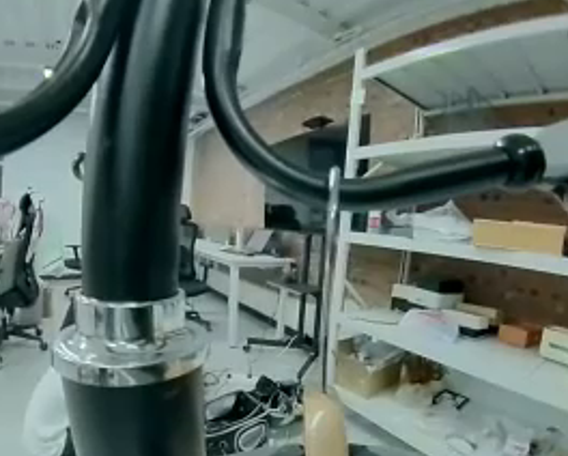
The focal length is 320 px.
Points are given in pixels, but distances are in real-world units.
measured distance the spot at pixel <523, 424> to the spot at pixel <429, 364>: 0.58 m
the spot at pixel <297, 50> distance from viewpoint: 3.21 m
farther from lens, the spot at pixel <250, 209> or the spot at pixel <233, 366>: the spot at pixel <250, 209>
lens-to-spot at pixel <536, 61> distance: 1.11 m
